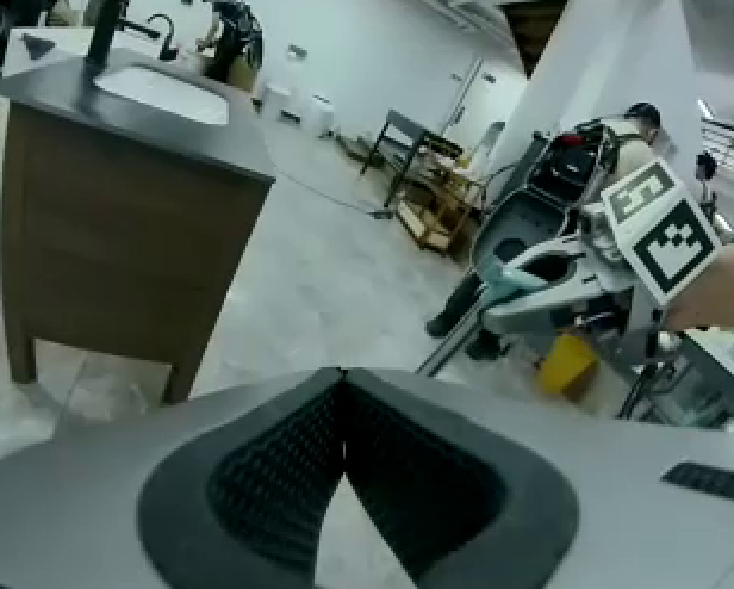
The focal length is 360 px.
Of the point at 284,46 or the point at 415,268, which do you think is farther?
the point at 284,46

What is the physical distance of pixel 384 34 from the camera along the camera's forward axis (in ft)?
13.399

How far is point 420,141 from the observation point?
308.1 cm

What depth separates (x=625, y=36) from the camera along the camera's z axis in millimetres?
1787

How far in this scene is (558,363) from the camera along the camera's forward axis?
6.545 ft

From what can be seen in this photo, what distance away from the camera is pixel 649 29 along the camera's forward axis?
177.3 cm

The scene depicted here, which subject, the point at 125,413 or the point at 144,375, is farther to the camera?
the point at 144,375

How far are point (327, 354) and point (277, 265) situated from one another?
0.550m

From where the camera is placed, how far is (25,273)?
1.762 feet

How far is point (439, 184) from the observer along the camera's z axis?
128.60 inches

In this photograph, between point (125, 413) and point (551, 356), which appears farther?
point (551, 356)

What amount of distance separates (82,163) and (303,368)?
39.62 inches

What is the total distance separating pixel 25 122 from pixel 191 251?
36.8 cm

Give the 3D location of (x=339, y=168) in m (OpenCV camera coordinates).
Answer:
(-0.298, -1.397, 3.825)

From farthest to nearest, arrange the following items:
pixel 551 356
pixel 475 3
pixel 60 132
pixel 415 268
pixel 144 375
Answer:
pixel 475 3, pixel 415 268, pixel 551 356, pixel 144 375, pixel 60 132

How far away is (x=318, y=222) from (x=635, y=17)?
8.855 feet

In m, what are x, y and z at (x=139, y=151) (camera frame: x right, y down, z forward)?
(-0.363, -0.211, 0.474)

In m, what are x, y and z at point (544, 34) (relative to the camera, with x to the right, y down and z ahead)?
(2.219, -2.937, 3.333)

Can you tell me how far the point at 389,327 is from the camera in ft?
5.894

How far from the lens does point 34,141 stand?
0.398 metres

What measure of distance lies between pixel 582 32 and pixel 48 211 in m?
3.652

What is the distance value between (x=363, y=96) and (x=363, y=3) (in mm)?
1316

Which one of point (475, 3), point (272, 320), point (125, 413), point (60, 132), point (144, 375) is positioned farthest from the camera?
point (475, 3)
